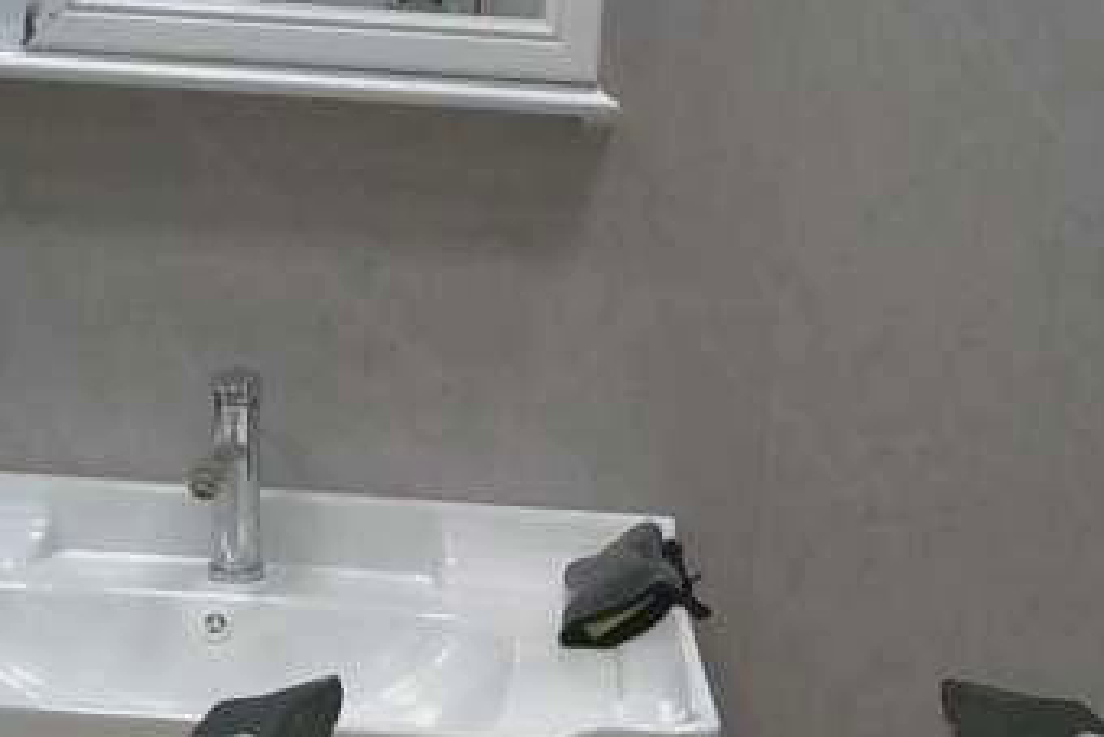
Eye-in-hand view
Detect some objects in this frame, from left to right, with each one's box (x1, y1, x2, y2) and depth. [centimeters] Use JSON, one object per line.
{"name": "chrome faucet", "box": [188, 367, 266, 584], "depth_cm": 110.6}
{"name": "dark gray cloth", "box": [562, 523, 711, 649], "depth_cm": 100.3}

